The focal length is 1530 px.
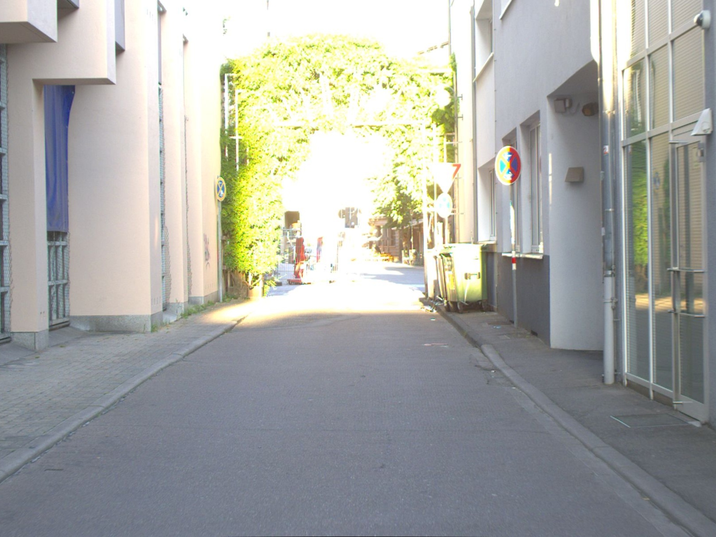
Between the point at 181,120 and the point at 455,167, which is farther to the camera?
the point at 455,167

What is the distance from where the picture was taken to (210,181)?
34.4 m

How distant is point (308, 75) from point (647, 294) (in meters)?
25.8

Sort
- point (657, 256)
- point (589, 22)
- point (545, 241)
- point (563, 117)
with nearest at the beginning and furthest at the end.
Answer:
point (657, 256), point (589, 22), point (563, 117), point (545, 241)

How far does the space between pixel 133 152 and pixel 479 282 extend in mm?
8122

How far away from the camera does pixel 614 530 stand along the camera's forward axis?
27.7 ft

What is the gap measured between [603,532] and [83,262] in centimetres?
1750

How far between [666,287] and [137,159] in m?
12.8

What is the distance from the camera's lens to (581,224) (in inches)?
800

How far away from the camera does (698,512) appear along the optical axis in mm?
8818

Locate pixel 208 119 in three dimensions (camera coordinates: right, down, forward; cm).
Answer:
(-336, -333, 3438)

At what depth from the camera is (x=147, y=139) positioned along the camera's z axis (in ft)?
81.4

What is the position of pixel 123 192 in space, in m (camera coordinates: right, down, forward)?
(-3.81, -1.23, 24.81)

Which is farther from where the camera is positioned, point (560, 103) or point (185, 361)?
point (560, 103)

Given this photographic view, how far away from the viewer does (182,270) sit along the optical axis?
30.0 metres

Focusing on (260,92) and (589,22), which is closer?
(589,22)

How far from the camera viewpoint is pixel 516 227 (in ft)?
89.4

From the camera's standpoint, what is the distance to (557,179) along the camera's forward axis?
20841mm

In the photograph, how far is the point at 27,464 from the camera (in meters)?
10.4

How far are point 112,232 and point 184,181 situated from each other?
5.32 m

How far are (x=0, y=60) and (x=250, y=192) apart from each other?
20.9 m

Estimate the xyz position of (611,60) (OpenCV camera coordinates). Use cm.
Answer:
(257, -210, 1561)

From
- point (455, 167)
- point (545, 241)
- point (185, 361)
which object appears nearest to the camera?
point (185, 361)
